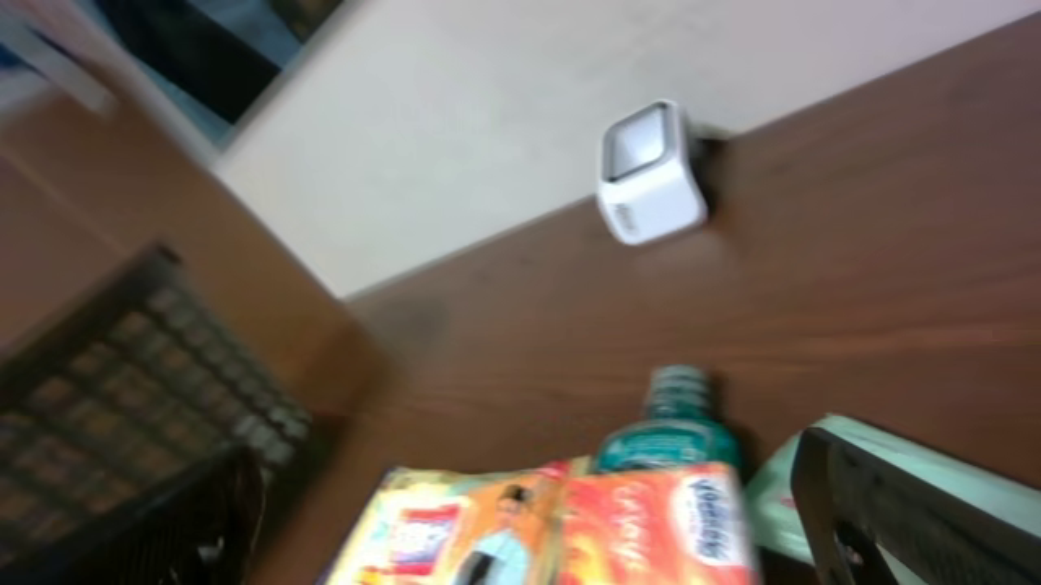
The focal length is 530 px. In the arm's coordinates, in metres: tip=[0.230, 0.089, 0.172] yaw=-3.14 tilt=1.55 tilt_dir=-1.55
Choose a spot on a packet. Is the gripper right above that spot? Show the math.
Packet: at (656, 530)
Spot straight below the gripper: below the image
Offset right in the image: about -0.017 m
Offset up in the image: about 0.075 m
Image right, in the arm's axes = (cos(yaw), sin(yaw)) = (cos(-3.14), sin(-3.14)) = (-1.000, -0.002)
Image up, in the arm's axes = (-sin(yaw), cos(yaw)) = (0.002, -1.000)
Move = offset right * image right + offset up * image up = -0.017 * (-1.000, -0.002) + 0.075 * (0.002, -1.000) = (0.017, -0.075) m
Target = tip + move = (0.230, 0.089) + (0.017, -0.075) = (0.247, 0.014) m
Distance to move = sqrt(0.017^2 + (-0.075)^2) = 0.077 m
Lined up (within 0.02 m)? 0.077 >= 0.02, so no
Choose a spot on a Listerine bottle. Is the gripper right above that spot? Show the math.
Listerine bottle: at (680, 437)
Spot straight below the gripper: below the image
Offset right in the image: about 0.001 m
Offset up in the image: about 0.135 m
Image right, in the arm's axes = (cos(yaw), sin(yaw)) = (cos(-3.14), sin(-3.14)) = (-1.000, -0.002)
Image up, in the arm's axes = (-sin(yaw), cos(yaw)) = (0.002, -1.000)
Move = offset right * image right + offset up * image up = 0.001 * (-1.000, -0.002) + 0.135 * (0.002, -1.000) = (-0.001, -0.135) m
Target = tip + move = (0.230, 0.089) + (-0.001, -0.135) = (0.229, -0.046) m
Distance to move = sqrt((-0.001)^2 + (-0.135)^2) = 0.135 m
Lined up (within 0.02 m)? 0.135 >= 0.02, so no
